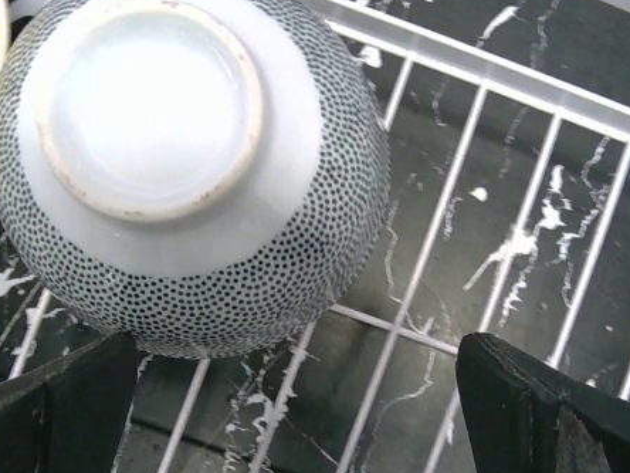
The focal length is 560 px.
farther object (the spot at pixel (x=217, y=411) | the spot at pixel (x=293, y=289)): The spot at pixel (x=217, y=411)
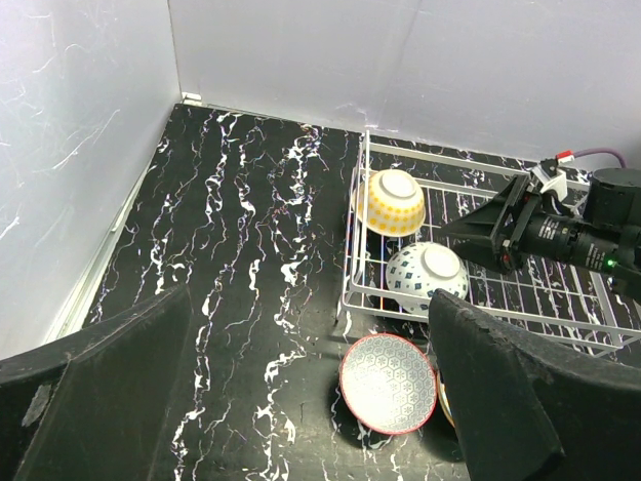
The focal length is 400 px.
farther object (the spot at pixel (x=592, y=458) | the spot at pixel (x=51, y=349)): The spot at pixel (x=51, y=349)
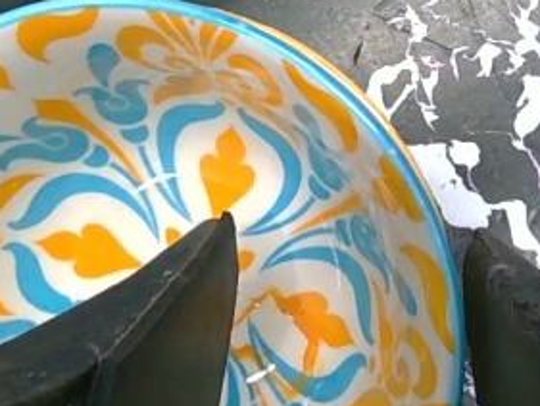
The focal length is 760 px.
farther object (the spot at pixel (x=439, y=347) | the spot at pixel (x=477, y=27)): The spot at pixel (x=477, y=27)
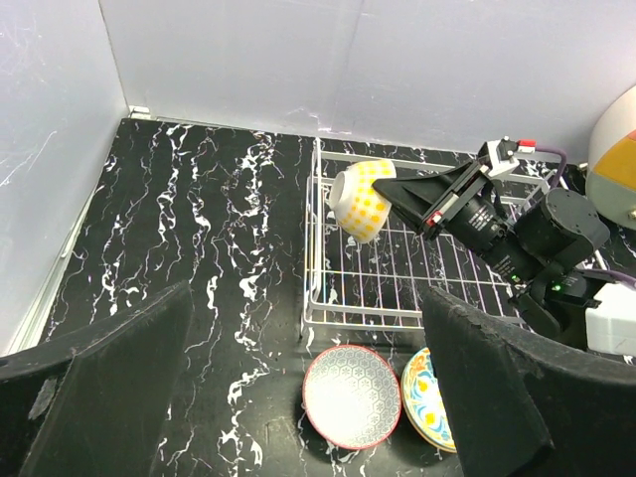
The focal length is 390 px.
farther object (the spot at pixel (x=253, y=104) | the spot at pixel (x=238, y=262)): The spot at pixel (x=253, y=104)
